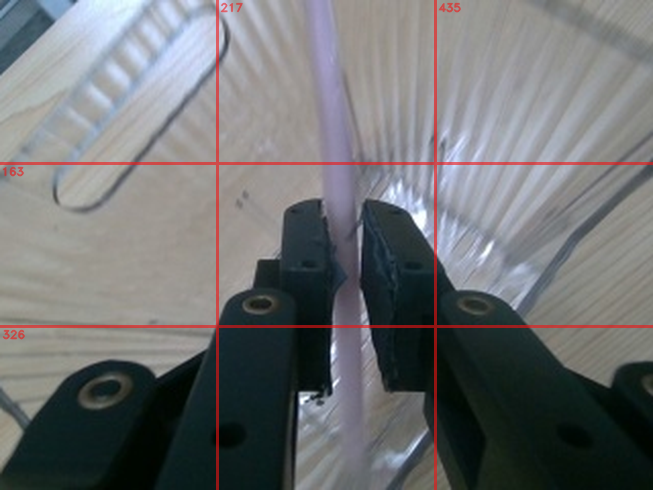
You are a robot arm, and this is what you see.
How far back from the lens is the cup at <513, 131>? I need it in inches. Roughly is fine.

around 7 inches

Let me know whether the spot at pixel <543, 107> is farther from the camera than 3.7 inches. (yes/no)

yes

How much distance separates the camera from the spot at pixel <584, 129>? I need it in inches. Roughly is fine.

around 7 inches

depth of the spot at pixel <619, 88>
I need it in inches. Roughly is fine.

around 7 inches

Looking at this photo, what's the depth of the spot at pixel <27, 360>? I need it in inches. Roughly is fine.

around 8 inches

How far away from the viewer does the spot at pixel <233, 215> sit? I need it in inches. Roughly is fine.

around 8 inches

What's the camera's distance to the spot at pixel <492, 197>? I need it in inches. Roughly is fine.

around 7 inches

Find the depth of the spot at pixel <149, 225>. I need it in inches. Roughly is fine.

around 8 inches

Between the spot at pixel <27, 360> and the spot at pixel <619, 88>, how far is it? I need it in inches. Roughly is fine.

around 11 inches

